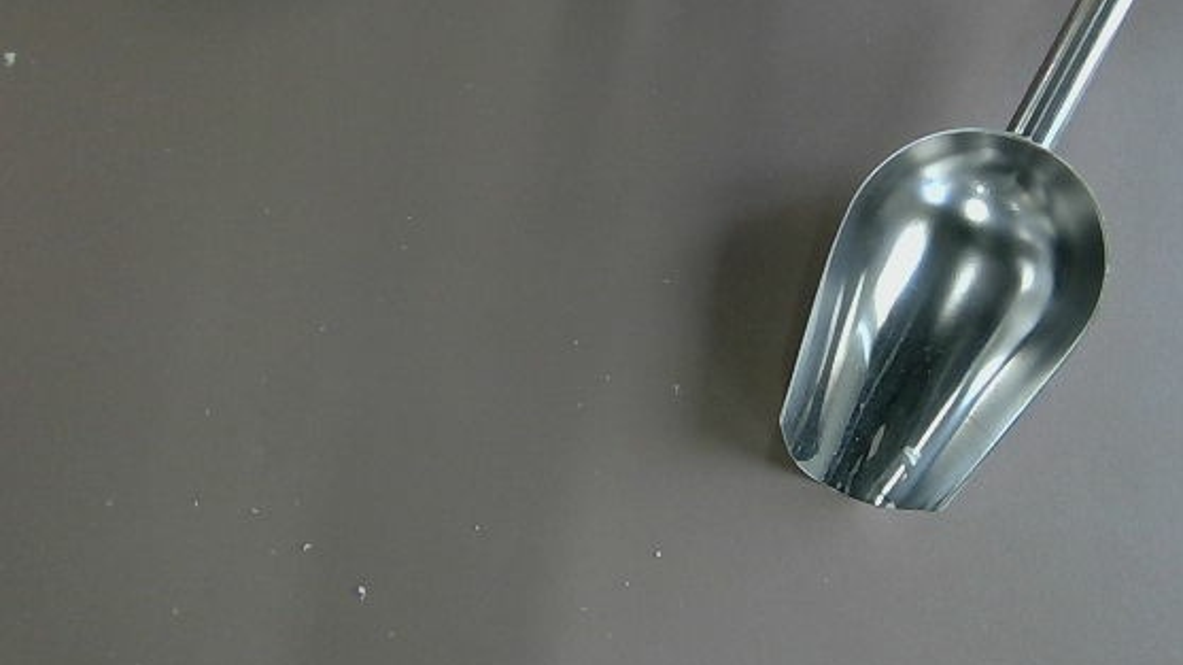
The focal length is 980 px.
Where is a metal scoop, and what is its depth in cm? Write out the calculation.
Location: (965, 268)
Edge pixels: (895, 153), (1106, 259)
Apparent size = sqrt((1106 - 895)^2 + (259 - 153)^2) = 236 px
Physical size ≈ 8.4 cm
Distance from the camera = focal length * physical size / apparent size = 980 * 8.4 / 236 = 34.9 cm
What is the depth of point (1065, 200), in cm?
35.6
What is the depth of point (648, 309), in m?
0.389
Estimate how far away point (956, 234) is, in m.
0.376
